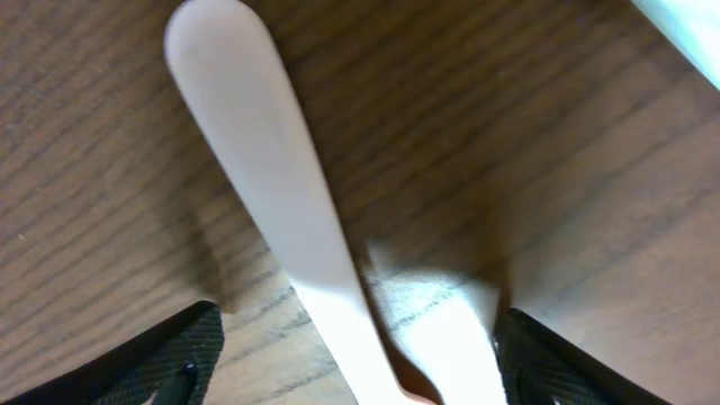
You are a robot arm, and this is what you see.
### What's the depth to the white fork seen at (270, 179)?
approximately 0.088 m

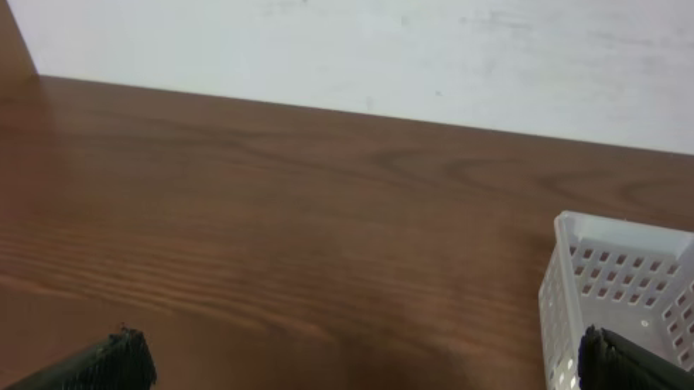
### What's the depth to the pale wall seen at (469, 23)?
approximately 0.530 m

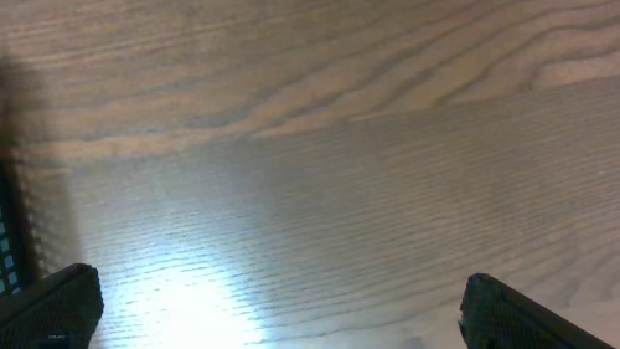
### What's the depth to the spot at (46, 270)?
approximately 0.300 m

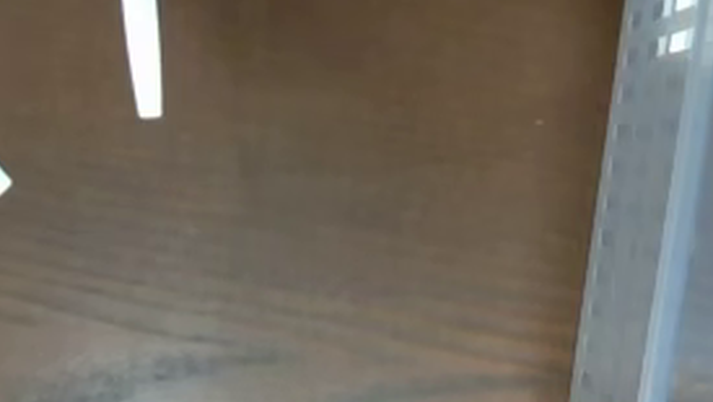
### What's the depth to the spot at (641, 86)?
approximately 0.293 m

